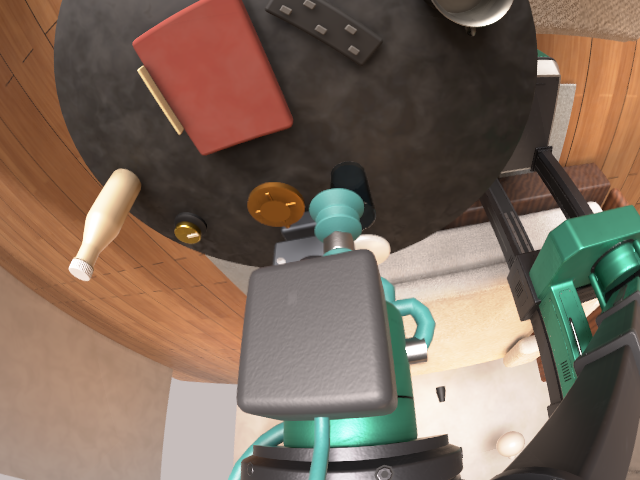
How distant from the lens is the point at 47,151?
4.085 feet

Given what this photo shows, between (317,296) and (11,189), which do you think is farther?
(11,189)

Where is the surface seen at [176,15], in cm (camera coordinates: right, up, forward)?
(-17.6, 27.5, 26.1)

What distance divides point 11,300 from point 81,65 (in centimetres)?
470.0

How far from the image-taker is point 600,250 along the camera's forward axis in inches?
19.36

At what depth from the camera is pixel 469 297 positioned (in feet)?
4.39

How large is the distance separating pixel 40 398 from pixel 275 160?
16.822 ft

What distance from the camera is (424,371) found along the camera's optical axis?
2658mm

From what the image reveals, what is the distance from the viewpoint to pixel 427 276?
4.617 ft

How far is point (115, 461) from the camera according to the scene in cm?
331.2

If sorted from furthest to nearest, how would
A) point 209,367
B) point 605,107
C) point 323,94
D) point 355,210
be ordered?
point 209,367
point 605,107
point 323,94
point 355,210

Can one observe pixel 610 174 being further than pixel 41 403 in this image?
No

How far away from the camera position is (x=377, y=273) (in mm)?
64

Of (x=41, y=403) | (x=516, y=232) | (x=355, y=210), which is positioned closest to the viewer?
(x=355, y=210)

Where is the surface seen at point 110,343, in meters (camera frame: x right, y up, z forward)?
(-3.778, -1.867, 4.210)

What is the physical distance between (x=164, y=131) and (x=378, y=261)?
0.53 metres

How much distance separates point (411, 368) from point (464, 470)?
2.53 metres

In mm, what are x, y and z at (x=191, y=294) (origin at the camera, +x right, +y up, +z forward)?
(-1222, -518, 2617)

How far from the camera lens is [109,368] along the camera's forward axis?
13.179 feet

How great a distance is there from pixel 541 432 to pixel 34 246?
3600 millimetres

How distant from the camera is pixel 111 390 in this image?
3893mm

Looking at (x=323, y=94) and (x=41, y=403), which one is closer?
(x=323, y=94)

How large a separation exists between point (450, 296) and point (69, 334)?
17.248 ft
